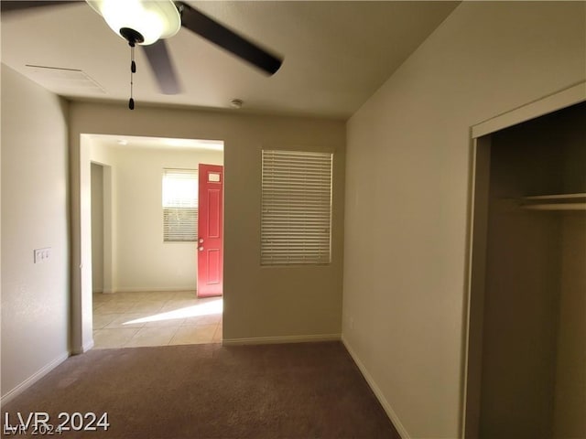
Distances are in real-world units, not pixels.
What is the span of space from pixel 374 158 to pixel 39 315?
126 inches

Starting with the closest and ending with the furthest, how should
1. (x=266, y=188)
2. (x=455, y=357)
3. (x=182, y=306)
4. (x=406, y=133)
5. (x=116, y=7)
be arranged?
(x=116, y=7) → (x=455, y=357) → (x=406, y=133) → (x=266, y=188) → (x=182, y=306)

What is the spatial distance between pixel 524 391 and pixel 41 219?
141 inches

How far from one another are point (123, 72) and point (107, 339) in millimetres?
2765

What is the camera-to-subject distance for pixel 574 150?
1.17m

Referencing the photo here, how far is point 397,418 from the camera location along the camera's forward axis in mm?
1663

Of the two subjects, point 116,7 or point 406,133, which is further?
point 406,133

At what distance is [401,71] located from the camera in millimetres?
1690

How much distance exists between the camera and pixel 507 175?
46.3 inches

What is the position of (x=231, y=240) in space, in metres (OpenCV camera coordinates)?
(-0.67, 0.22, 2.62)

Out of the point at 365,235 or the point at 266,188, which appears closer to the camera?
the point at 365,235

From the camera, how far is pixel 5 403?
5.86ft

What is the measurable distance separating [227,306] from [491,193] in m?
2.49

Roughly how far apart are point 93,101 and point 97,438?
2.78m

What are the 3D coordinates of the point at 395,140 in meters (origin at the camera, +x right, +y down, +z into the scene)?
(0.75, -0.58, 1.77)

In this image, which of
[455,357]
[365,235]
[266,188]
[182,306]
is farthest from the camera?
[182,306]

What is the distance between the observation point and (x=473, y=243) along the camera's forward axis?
1.12 meters

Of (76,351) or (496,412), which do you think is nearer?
(496,412)

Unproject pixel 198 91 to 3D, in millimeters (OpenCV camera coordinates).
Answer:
(-826, -1121, 2090)

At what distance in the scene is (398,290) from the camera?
1.70 meters

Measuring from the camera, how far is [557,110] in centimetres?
80

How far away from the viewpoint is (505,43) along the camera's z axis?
963mm

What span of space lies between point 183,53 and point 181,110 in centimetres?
102
